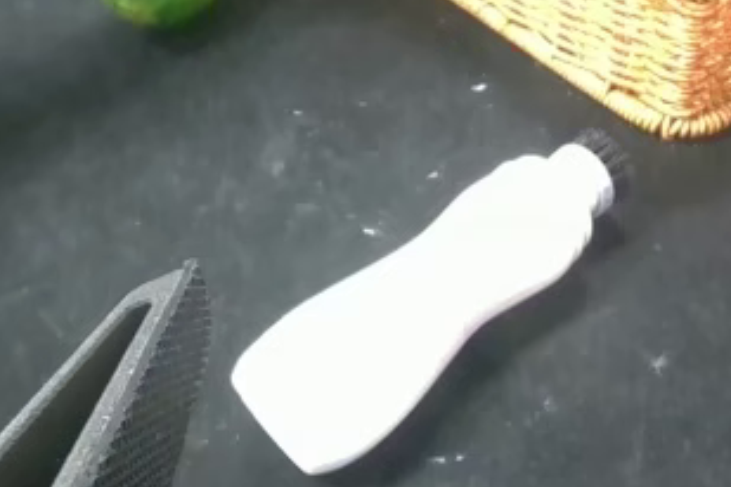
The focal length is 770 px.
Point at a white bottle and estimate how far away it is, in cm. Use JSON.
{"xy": [344, 365], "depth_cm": 22.5}
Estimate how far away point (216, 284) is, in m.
0.288
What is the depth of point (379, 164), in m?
0.316
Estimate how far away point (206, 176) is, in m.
0.326
